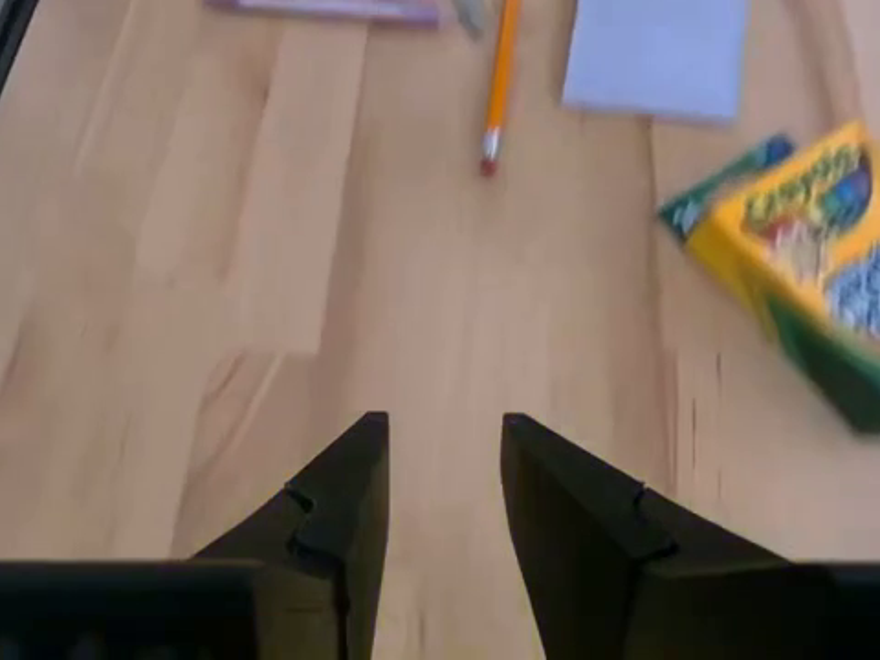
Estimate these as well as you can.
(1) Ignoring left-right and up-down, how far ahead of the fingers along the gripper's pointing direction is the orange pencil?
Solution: About 22.2 centimetres
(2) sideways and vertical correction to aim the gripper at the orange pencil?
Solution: 4.2 centimetres to the right, 8.0 centimetres up
